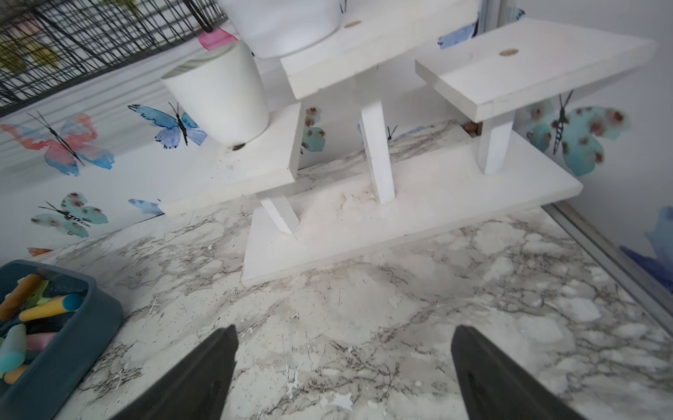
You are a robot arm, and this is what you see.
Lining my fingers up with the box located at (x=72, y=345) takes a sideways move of 34.5 centimetres to the left.
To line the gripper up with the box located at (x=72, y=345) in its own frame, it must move 19.5 centimetres down.
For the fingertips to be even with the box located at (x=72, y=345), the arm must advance 13.2 centimetres.
